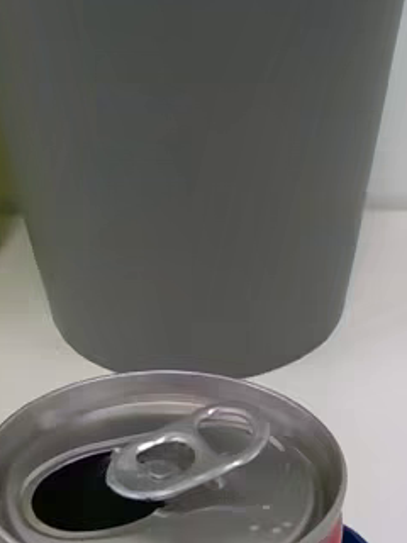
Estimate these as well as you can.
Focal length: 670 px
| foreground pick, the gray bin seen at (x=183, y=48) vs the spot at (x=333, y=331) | gray bin seen at (x=183, y=48) |
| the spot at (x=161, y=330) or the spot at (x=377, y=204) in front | spot at (x=161, y=330) |
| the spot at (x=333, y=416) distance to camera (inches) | 10.9 |
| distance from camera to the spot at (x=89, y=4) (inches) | 8.4 |
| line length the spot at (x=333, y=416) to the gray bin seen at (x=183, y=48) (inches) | 6.2 |
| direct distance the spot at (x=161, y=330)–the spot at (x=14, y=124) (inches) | 4.1 |
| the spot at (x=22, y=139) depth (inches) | 10.3 |
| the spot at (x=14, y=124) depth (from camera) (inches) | 10.3 |
